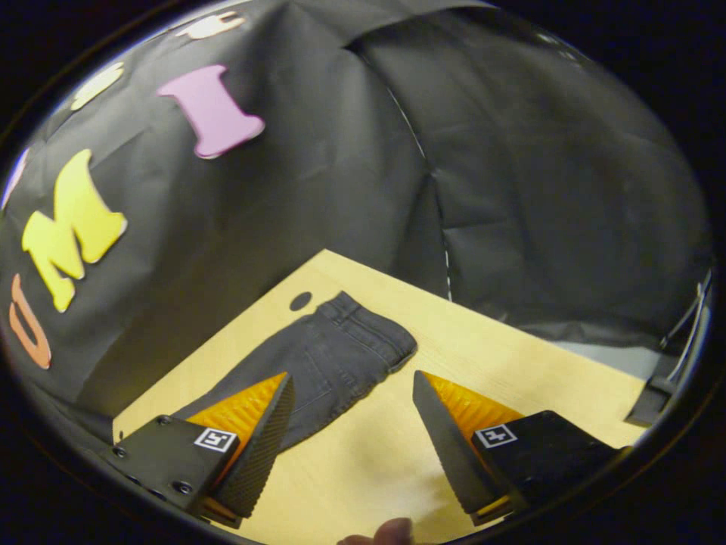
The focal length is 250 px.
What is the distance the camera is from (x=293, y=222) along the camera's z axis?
1.818ft

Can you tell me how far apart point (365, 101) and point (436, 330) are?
67.6 cm

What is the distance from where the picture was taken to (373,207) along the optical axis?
0.64m

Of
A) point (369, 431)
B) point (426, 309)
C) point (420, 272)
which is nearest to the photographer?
point (369, 431)

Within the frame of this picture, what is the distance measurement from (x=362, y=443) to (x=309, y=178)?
1.929 feet

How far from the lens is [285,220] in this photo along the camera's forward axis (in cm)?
54.0

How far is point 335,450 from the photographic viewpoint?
191 millimetres

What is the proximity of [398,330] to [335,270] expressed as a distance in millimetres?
255

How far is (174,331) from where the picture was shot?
0.43m

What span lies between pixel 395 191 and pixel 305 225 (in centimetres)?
27.2

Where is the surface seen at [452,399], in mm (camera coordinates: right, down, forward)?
(45, 70, 100)

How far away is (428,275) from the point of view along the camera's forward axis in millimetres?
842

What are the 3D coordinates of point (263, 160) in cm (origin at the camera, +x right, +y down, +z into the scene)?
(-21.8, -28.7, 46.2)

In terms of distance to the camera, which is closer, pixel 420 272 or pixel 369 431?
pixel 369 431

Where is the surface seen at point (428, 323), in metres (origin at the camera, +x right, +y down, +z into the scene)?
(0.084, 0.073, 0.299)

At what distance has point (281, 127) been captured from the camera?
460 mm

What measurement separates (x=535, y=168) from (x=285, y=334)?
0.78 metres

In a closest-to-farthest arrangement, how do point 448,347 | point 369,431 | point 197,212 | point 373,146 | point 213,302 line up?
point 369,431 → point 448,347 → point 197,212 → point 213,302 → point 373,146

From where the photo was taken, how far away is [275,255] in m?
0.55

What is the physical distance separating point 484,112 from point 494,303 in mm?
808

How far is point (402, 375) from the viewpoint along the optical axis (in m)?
0.25

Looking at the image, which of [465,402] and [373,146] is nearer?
[465,402]

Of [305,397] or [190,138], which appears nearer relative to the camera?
[305,397]
